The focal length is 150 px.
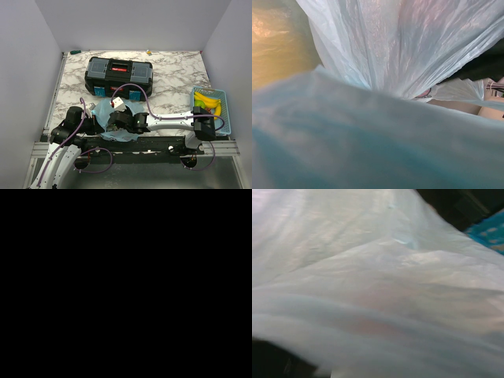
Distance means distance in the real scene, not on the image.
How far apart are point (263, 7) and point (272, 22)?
0.050ft

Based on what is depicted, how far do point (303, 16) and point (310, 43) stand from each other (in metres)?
0.03

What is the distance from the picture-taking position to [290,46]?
0.19 m

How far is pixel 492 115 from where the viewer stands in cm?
67.4

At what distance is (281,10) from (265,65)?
0.07 m

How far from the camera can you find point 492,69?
101 mm

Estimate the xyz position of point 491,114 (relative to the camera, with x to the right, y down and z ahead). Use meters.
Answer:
(0.503, 0.082, 0.679)

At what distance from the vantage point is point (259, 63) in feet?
0.56

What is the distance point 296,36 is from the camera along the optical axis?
18.7cm

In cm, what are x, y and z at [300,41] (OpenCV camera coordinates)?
(-9.8, -6.9, 19.1)

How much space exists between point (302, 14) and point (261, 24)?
4.5 centimetres

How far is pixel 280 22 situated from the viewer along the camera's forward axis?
0.17 m

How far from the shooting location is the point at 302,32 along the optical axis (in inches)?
7.47

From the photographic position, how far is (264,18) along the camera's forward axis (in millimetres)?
166

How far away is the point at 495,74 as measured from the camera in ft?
0.35

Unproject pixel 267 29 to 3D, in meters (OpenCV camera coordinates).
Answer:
(-0.124, -0.074, 0.170)
